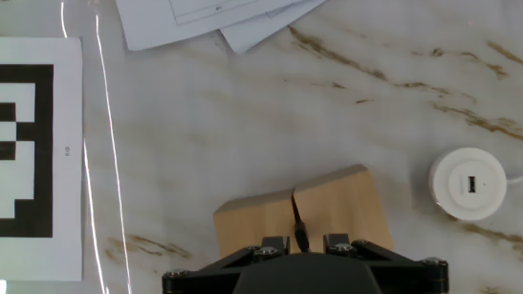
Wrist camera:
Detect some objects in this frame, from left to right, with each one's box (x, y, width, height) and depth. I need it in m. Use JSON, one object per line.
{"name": "black and white marker sheet", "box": [0, 37, 83, 244], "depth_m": 0.378}
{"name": "wooden block", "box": [213, 190, 86, 68], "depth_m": 0.315}
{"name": "wooden block", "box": [294, 165, 100, 87], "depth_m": 0.317}

